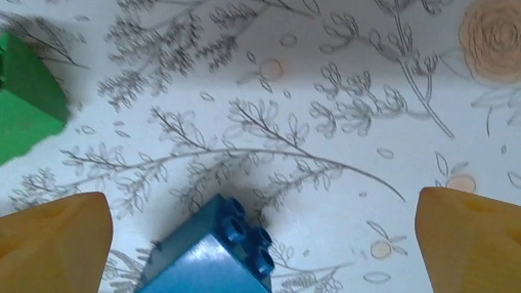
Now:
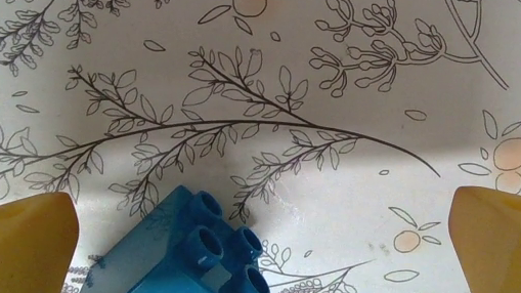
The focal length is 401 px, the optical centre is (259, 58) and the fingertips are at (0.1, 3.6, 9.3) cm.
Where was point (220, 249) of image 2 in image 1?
[243, 233]
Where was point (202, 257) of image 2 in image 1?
[232, 235]
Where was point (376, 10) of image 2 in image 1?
[356, 79]
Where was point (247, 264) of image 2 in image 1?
[260, 246]
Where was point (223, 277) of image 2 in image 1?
[244, 252]
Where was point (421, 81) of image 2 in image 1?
[389, 129]
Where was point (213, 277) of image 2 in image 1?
[238, 251]
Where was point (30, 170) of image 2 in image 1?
[119, 175]
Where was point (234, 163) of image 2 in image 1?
[256, 180]
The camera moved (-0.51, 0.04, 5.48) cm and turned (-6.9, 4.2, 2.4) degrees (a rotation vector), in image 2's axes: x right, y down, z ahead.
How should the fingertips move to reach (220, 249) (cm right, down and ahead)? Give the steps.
In image 1: (243, 233)
Lens distortion: small
Corrected for the turn = (243, 233) rotated by (6.9, -4.2, -2.4) degrees = (221, 180)
Disparity in y = 180 - 249 = -69 px
Pixels from centre = 180 - 58 = 122 px
Depth = (focal length * move down - pixels from centre * move ahead) / disparity = (401 * 0.04 - 122 * 5.48) / (-69) = (16.04 - 668.56) / (-69) = -652.52 / (-69) = 9.5 cm
Right of the camera = (x - centre x) * depth / focal length = (220 - 259) * 9.5 / 401 = -0.9 cm
Down from the camera = (y - centre y) * depth / focal length = (249 - 58) * 9.5 / 401 = 4.5 cm
From the fingertips = (right, down, depth) - fingertips = (-0.9, 4.5, 9.5) - (0.1, 3.6, 9.3) = (-1.0, 0.9, 0.2) cm
Between the fingers? yes
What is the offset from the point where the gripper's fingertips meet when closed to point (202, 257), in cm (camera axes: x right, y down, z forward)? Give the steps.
In image 1: (232, 235)
Lens distortion: small
Corrected for the turn = (232, 235) rotated by (6.9, -4.2, -2.4) degrees = (210, 182)
Disparity in y = 182 - 257 = -75 px
Pixels from centre = 182 - 58 = 124 px
Depth = (focal length * move down - pixels from centre * move ahead) / disparity = (401 * 0.04 - 124 * 5.48) / (-75) = (16.04 - 679.52) / (-75) = -663.48 / (-75) = 8.8 cm
Right of the camera = (x - centre x) * depth / focal length = (202 - 259) * 8.8 / 401 = -1.3 cm
Down from the camera = (y - centre y) * depth / focal length = (257 - 58) * 8.8 / 401 = 4.4 cm
From the fingertips = (right, down, depth) - fingertips = (-1.3, 4.4, 8.8) - (0.1, 3.6, 9.3) = (-1.4, 0.8, -0.5) cm
Between the fingers? yes
